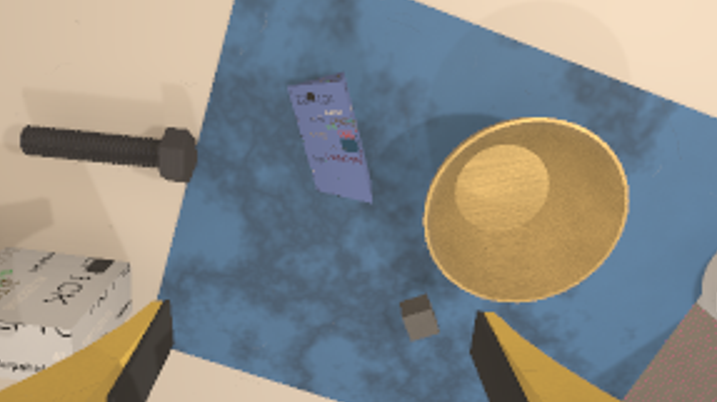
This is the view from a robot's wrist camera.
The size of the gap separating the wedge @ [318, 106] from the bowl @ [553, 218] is 3.0 centimeters.
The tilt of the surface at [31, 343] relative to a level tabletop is 0 deg.
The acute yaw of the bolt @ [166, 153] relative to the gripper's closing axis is 3 deg.
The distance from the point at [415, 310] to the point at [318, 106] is 15.9 centimeters.
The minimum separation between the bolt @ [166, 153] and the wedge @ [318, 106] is 6.7 centimeters.
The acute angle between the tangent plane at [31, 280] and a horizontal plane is 90 deg.
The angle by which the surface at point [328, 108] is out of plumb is 38 deg.
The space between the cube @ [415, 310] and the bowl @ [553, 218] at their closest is 4.2 centimeters.
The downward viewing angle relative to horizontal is 69 deg.
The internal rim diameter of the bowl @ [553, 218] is 11.1 centimeters.
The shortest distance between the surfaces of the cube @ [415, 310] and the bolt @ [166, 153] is 17.3 centimeters.
